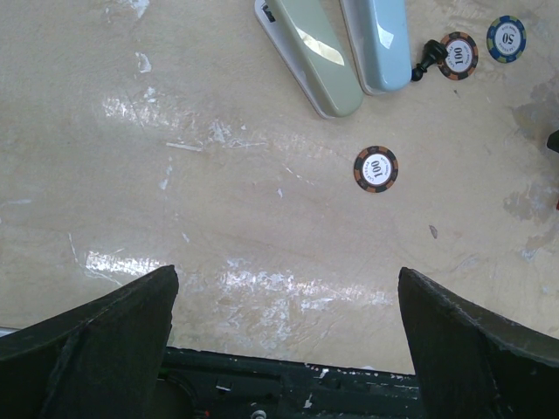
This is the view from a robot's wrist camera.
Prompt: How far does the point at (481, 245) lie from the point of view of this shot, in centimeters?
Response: 34.6 cm

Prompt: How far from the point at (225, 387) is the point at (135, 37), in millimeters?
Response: 280 mm

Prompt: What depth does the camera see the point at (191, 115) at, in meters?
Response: 0.288 m

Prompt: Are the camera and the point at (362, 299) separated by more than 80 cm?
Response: No

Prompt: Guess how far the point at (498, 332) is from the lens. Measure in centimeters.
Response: 8.0 cm

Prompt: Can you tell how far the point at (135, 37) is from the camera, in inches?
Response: 10.8 in

